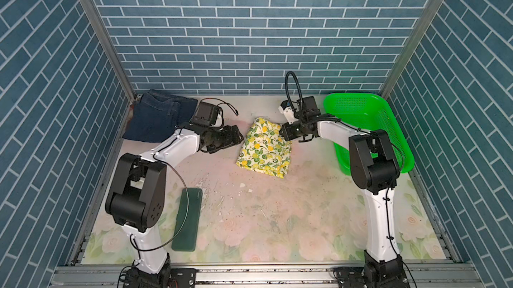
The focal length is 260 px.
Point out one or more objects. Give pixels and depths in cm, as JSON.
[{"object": "dark green rectangular board", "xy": [185, 237], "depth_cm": 81.1}, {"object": "red plaid skirt", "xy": [132, 107], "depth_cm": 112.3}, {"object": "dark blue denim skirt", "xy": [154, 114], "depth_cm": 108.7}]
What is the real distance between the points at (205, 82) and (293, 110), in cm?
46.5
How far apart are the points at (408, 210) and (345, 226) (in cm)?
23.7
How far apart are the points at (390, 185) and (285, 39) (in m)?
0.673
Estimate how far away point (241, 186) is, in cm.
95.1
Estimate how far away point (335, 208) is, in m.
0.900
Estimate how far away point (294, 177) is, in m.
0.977
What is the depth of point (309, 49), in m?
1.082
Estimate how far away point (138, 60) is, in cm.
112.8
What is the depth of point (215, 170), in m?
0.996
